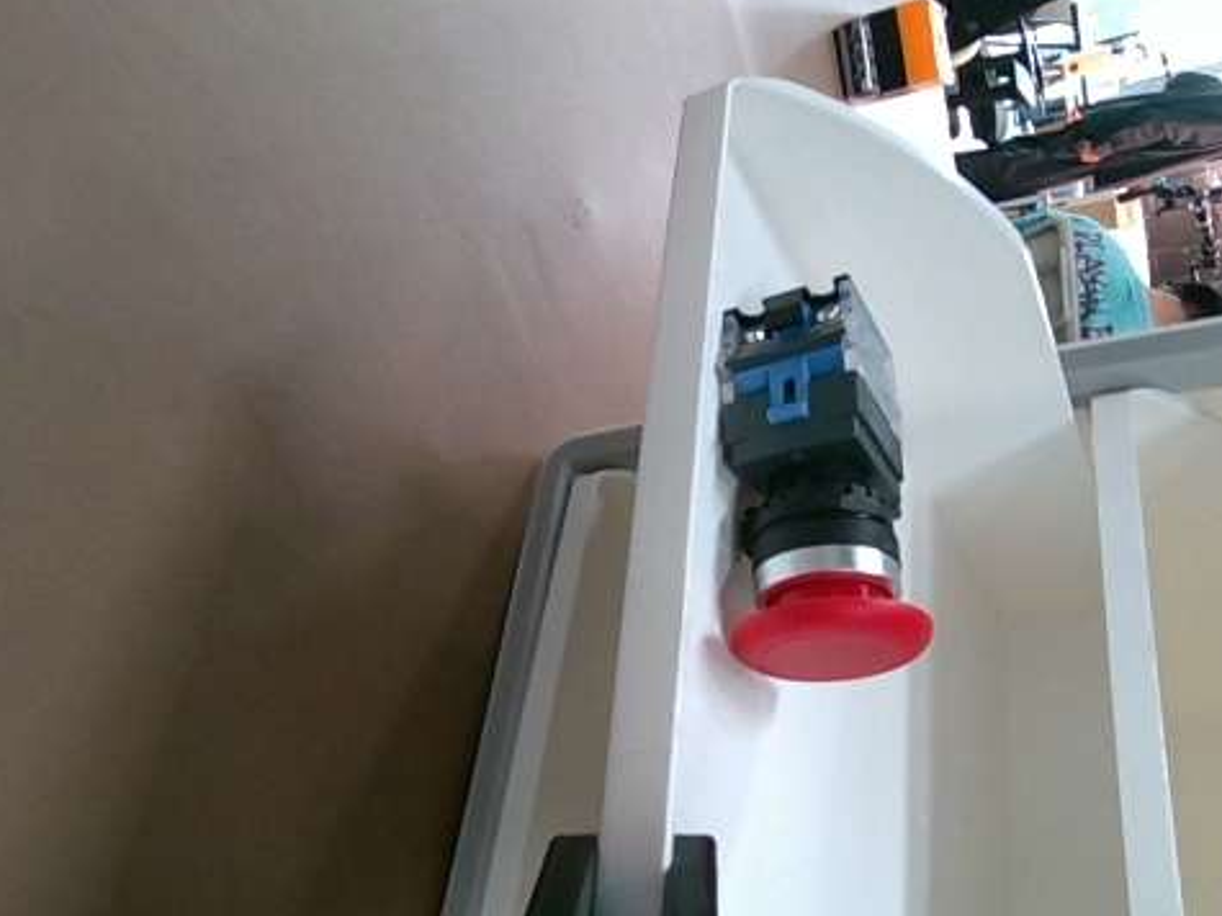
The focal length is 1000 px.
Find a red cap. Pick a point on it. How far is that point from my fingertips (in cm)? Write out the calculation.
Where the fingertips would meet: pixel (632, 895), depth ≈ 16.4 cm
Red cap: pixel (827, 629), depth ≈ 19.5 cm
Ahead = object depth - fingertip depth = 19.5 - 16.4 = 3.1 cm
Right of the fingertips ≈ 3.6 cm
Down from the fingertips ≈ -4.1 cm
Total distance = sqrt(ahead^2 + right^2 + down^2) = sqrt(3.1^2 + 3.6^2 + (-4.1)^2) = 6.3 cm
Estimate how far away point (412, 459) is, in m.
0.337
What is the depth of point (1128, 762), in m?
0.268
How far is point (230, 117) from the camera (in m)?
0.279
